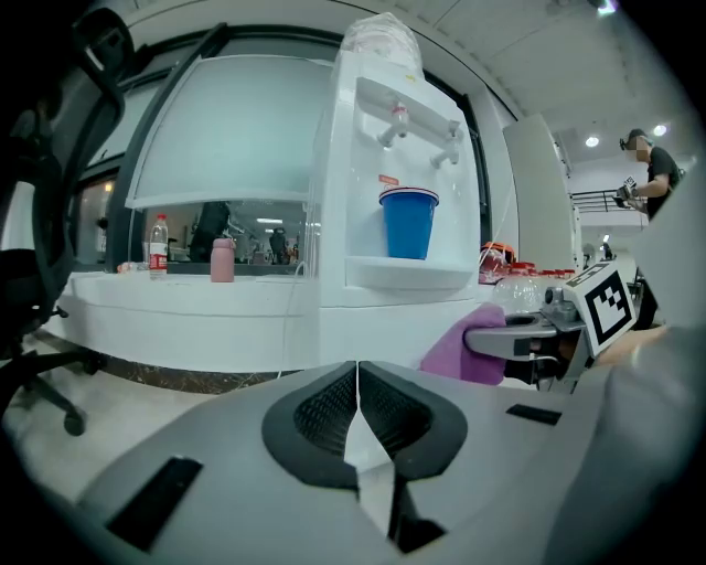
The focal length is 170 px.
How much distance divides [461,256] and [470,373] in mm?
203

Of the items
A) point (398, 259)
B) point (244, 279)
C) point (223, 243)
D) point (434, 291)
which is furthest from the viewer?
point (244, 279)

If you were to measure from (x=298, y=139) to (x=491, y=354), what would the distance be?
3.722 feet

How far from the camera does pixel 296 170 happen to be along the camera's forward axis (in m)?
0.751

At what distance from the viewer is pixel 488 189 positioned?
3.736 ft

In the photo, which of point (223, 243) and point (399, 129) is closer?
point (399, 129)

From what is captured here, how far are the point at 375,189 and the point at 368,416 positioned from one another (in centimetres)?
25.0

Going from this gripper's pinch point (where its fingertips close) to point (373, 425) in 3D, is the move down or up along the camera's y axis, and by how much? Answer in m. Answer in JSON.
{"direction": "down", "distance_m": 0.033}

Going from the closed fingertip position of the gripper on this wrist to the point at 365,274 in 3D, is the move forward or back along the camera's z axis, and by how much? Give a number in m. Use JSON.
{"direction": "forward", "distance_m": 0.072}

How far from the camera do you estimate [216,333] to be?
403 mm

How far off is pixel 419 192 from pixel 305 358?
53.6cm

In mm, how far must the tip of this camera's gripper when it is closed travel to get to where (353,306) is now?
84

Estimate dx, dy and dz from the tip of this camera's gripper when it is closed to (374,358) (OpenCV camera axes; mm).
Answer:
(20, 48, 97)

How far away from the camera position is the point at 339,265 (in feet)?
0.589

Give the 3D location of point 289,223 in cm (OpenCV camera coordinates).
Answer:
(-35.4, -32.0, 86.1)

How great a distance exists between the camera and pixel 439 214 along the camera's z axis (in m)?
0.262

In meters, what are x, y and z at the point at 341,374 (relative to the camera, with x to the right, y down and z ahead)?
(-0.007, 0.052, 0.085)

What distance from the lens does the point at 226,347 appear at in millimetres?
415

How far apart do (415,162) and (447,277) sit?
201 millimetres

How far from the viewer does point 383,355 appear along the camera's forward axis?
211mm

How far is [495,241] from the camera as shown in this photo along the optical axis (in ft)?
3.740

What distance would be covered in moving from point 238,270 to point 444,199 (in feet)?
2.566

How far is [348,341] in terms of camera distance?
19.3 centimetres

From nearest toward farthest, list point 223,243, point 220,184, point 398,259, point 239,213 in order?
point 398,259 → point 223,243 → point 220,184 → point 239,213

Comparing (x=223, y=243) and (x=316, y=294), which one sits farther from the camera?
(x=223, y=243)

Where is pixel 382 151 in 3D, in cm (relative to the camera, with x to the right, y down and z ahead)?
(4.4, -19.8, 21.5)

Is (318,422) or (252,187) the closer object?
(318,422)
